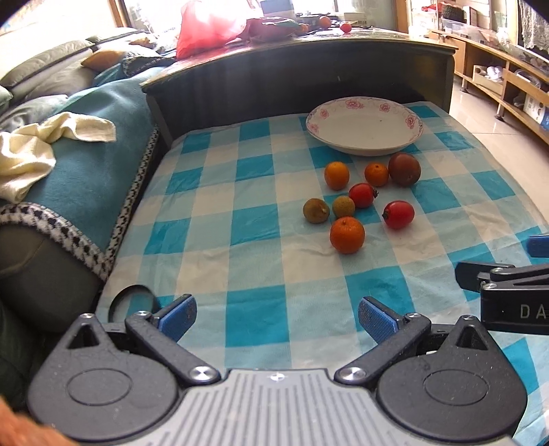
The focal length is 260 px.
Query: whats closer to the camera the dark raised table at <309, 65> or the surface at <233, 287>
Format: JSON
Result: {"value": "surface at <233, 287>"}
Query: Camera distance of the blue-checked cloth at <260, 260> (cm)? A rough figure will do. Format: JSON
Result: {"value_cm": 25}
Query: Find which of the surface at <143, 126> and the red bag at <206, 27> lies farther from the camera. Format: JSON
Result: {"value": "red bag at <206, 27>"}
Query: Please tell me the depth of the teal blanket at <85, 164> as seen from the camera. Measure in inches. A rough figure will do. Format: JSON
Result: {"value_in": 10}
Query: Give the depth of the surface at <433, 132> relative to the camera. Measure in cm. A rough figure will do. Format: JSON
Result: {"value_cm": 35}
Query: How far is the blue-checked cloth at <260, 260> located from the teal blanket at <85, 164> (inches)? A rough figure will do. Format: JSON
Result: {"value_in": 10}
